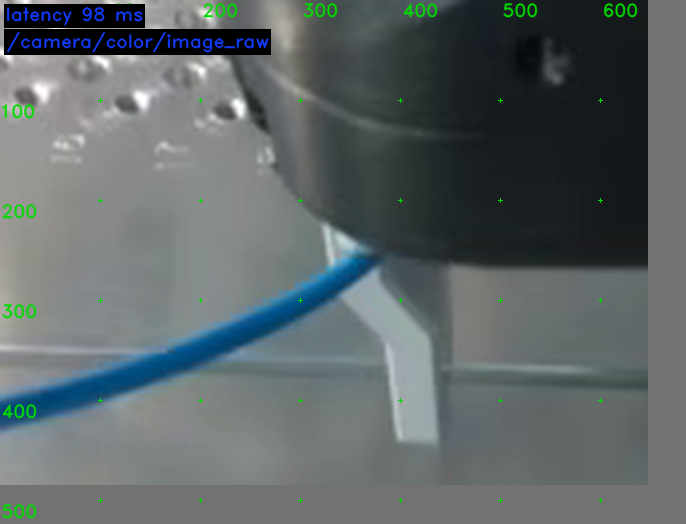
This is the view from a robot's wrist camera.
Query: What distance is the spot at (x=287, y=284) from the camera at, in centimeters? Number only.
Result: 23.5
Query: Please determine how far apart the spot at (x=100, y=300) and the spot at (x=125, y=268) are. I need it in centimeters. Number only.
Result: 0.9
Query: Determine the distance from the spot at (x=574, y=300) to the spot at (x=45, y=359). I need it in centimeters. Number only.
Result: 9.8
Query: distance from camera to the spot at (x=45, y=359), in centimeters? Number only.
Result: 22.1
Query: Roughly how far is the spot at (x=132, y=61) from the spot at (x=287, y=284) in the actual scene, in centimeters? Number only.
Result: 7.3
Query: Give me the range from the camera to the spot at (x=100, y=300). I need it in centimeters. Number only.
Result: 23.1
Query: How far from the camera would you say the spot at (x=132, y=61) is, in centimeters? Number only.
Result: 28.0
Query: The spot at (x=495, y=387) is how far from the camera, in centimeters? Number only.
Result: 21.8
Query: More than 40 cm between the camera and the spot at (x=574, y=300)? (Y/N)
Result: N
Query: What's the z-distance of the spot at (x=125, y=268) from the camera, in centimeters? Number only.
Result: 23.6
